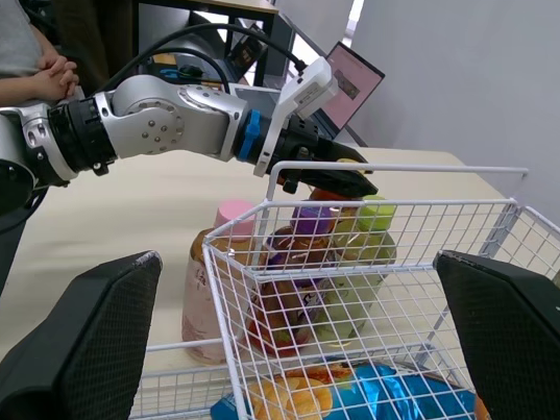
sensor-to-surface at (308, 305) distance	33.1 centimetres.
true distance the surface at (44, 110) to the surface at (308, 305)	26.9 centimetres.
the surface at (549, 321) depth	6.6 centimetres.
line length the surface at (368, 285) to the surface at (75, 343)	29.1 centimetres.
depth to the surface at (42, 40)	100.2 centimetres.
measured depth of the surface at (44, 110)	33.3 centimetres.
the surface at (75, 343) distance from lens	6.0 centimetres.
